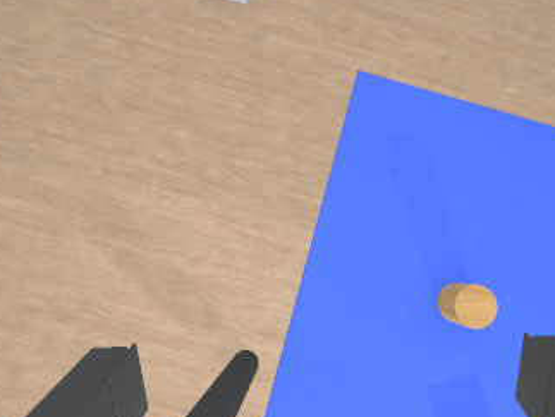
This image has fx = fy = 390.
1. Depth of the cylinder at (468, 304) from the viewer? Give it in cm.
36 cm
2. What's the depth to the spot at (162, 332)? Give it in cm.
134 cm
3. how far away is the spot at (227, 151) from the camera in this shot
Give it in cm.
143 cm
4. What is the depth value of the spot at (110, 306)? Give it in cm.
137 cm
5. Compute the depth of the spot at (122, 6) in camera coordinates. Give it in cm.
155 cm
